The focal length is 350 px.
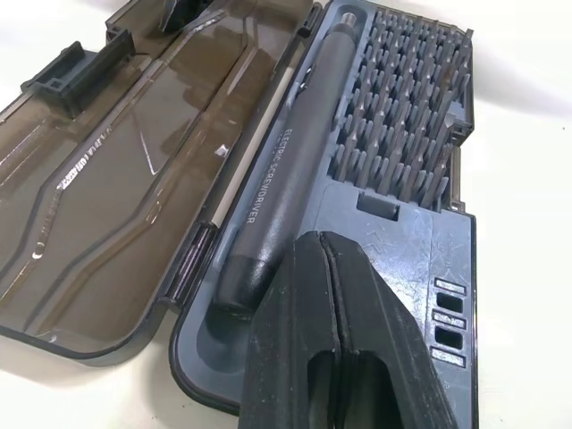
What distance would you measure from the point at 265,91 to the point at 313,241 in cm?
9.4

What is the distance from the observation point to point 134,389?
0.094m

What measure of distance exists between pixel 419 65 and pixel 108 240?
155 mm

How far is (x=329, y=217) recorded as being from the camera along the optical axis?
11.6 centimetres

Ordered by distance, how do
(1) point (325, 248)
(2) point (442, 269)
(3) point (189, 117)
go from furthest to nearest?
(3) point (189, 117)
(2) point (442, 269)
(1) point (325, 248)

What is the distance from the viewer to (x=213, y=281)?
3.90 inches

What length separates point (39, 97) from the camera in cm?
14.2

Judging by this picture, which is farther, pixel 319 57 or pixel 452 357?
pixel 319 57

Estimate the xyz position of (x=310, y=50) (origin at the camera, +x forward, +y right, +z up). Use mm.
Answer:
(156, 11, 73)

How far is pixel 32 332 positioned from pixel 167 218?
4.9 centimetres

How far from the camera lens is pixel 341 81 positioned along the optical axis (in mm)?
146

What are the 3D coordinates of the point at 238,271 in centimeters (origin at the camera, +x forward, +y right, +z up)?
(9.5, -1.3, -1.5)

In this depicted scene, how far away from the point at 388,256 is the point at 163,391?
3.00 inches

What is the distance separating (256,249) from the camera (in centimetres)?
9.8

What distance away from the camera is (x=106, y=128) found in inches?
5.44

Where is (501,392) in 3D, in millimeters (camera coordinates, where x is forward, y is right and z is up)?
(105, 65, -54)

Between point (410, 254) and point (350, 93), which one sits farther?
point (350, 93)

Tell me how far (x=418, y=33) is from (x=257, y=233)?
0.146m

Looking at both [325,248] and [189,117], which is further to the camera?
[189,117]

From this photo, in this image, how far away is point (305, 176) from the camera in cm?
11.6

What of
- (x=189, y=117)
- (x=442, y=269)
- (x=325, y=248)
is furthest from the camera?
(x=189, y=117)

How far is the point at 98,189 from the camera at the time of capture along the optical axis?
0.121m

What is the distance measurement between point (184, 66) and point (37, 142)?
7.1 centimetres
